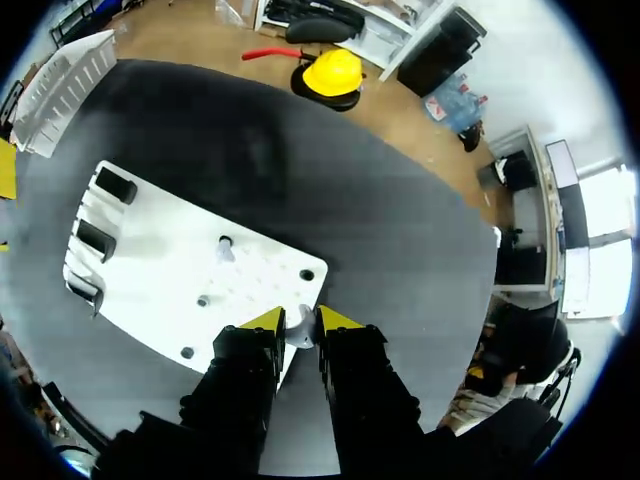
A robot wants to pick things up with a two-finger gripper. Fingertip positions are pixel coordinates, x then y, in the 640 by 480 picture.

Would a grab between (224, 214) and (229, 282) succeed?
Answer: Yes

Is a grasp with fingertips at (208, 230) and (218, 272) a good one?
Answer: No

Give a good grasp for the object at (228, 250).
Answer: [[217, 212], [235, 286]]

